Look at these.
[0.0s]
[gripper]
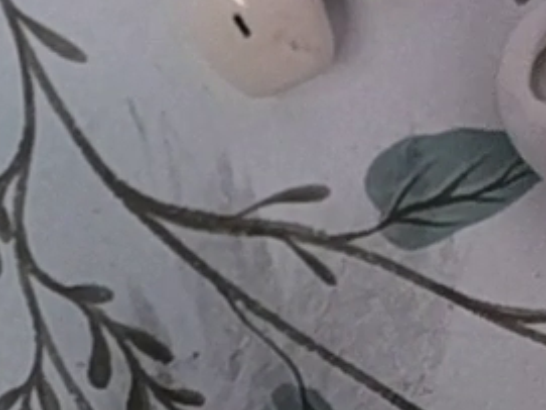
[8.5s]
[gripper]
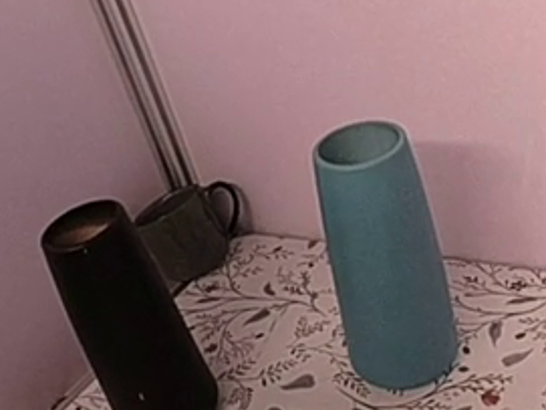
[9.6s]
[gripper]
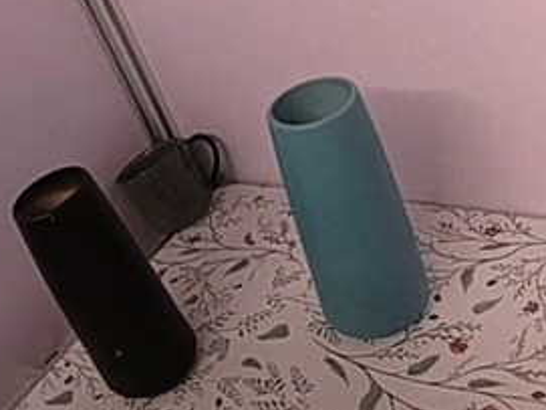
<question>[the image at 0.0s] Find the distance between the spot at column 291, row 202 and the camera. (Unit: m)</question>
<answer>0.087</answer>
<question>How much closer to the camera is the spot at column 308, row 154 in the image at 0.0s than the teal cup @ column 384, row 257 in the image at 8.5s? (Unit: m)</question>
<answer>0.416</answer>
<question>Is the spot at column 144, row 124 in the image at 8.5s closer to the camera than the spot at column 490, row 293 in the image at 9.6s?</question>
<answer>no</answer>
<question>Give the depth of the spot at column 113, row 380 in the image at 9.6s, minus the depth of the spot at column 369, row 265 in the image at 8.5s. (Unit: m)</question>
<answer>0.093</answer>
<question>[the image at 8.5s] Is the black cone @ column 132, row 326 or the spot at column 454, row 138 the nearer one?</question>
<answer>black cone @ column 132, row 326</answer>
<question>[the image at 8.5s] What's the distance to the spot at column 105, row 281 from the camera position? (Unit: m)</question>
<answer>0.506</answer>
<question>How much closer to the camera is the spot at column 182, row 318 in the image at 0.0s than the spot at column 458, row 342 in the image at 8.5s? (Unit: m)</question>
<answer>0.495</answer>
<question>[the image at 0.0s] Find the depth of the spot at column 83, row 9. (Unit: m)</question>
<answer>0.083</answer>
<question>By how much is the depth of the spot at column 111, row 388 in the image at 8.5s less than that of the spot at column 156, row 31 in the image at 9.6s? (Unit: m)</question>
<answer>0.221</answer>
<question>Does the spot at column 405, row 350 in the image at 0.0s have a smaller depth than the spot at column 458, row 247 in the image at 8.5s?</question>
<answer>yes</answer>
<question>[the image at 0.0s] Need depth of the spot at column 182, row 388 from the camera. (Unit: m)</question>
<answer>0.087</answer>
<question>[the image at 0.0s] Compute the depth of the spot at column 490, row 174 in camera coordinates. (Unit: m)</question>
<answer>0.089</answer>
